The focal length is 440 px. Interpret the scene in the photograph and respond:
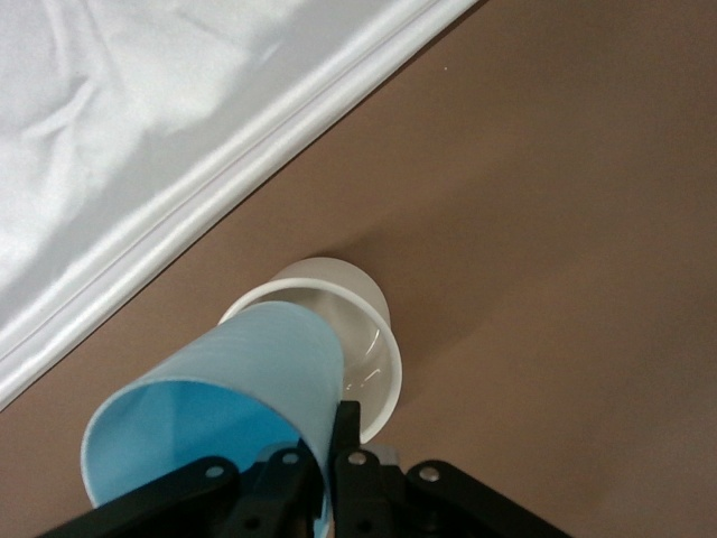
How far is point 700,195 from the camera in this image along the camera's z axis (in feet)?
0.870

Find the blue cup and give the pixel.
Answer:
[230, 388]

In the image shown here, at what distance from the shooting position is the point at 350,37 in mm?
250

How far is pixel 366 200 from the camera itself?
0.273 meters

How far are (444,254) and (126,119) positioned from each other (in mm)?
215

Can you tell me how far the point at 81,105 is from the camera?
10.44 inches

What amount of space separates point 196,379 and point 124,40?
0.240 metres

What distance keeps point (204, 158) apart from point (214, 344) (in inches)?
6.56

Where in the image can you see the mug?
(364, 324)

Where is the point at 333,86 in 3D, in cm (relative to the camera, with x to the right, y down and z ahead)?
(-1.7, -11.0, 25.5)

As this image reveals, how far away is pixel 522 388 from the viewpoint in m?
0.297

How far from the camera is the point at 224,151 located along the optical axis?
0.264m

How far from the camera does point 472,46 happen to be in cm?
25.2

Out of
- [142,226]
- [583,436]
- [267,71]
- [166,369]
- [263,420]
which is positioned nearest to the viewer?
[166,369]

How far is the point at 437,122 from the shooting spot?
26.2 cm

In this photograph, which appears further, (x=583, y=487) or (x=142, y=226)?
(x=583, y=487)

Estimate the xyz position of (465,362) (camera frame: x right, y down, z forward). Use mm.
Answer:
(70, 60, 294)

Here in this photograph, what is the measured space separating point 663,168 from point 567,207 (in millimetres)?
61

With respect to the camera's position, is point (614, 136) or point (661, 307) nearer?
point (614, 136)
